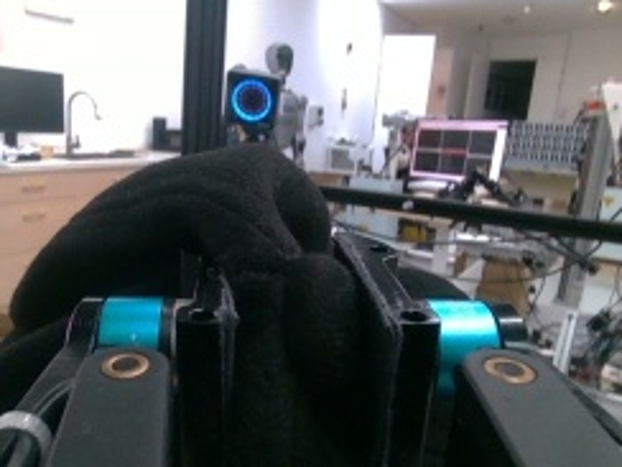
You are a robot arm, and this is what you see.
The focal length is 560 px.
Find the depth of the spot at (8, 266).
I'd estimate 2.717 m.
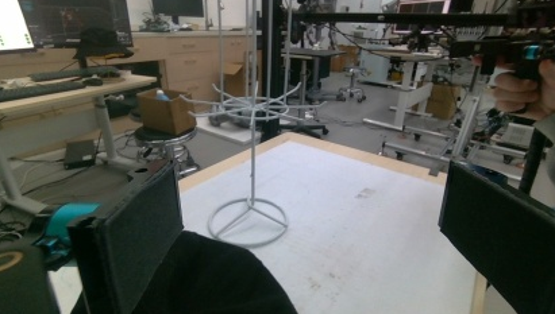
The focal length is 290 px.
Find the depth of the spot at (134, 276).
I'd estimate 0.060 m.
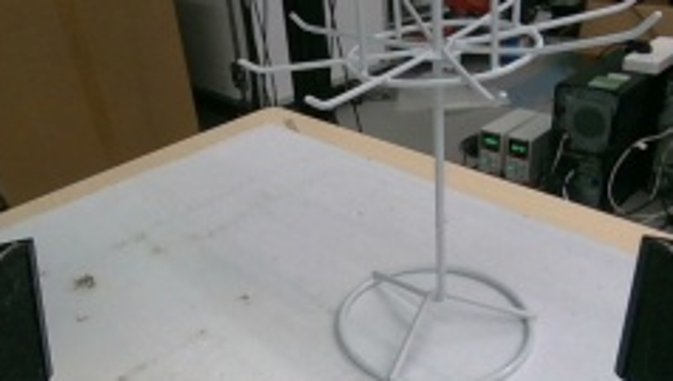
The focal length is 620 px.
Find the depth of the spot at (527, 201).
I'd estimate 0.603 m.
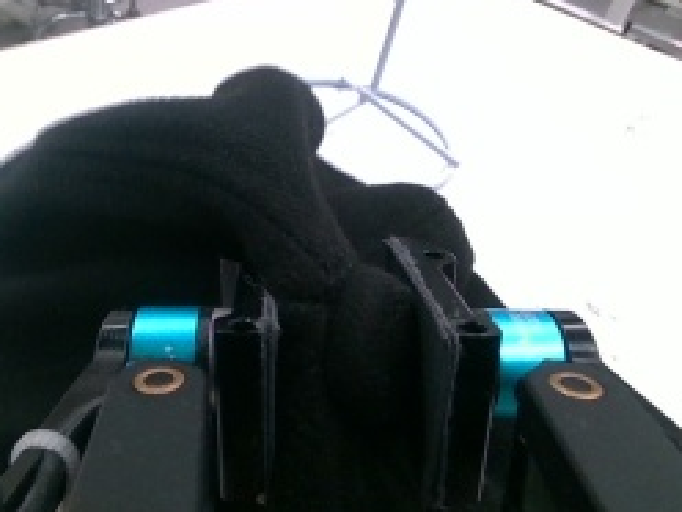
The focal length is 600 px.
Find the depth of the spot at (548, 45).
I'd estimate 0.585 m.
